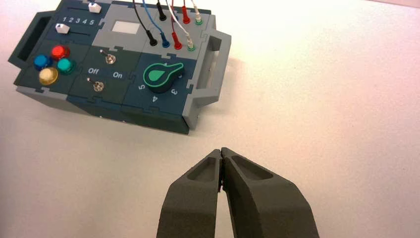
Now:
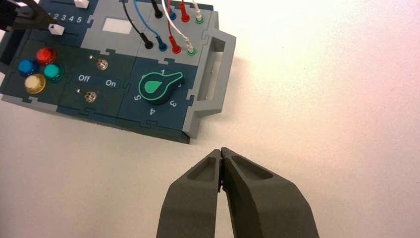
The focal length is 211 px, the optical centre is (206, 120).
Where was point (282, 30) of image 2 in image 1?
[273, 36]
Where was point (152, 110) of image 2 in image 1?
[155, 98]
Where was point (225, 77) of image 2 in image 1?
[221, 69]
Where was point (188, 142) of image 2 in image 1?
[187, 132]
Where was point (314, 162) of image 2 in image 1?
[306, 151]
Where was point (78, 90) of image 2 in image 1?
[87, 81]
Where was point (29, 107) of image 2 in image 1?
[40, 99]
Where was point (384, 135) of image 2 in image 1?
[370, 126]
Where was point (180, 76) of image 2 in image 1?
[180, 66]
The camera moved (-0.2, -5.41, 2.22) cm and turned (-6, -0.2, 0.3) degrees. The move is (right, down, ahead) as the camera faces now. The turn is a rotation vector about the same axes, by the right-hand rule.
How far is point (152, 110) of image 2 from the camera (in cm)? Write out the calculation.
Same point in image 1: (155, 98)
Lens distortion: small
Without the rotation = (155, 98) rotated by (6, 0.2, -0.3) degrees = (155, 76)
Shift in y = 76 − 110 = -34 px
Pixels from centre = 76 − 120 = -44 px
Depth = (focal length × move down − pixels from centre × move ahead) / shift = (211 × (-5.41) − (-44) × 2.22) / (-34) = (-1141.51 − (-97.68)) / (-34) = -1043.83 / (-34) = 30.7 cm
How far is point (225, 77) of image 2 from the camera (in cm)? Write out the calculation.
Same point in image 1: (221, 69)
Lens distortion: small
Without the rotation = (221, 69) rotated by (6, 0.2, -0.3) degrees = (222, 45)
Shift in y = 45 − 77 = -32 px
Pixels from centre = 45 − 120 = -75 px
Depth = (focal length × move down − pixels from centre × move ahead) / shift = (211 × (-5.41) − (-75) × 2.22) / (-32) = (-1141.51 − (-166.5)) / (-32) = -975.01 / (-32) = 30.5 cm
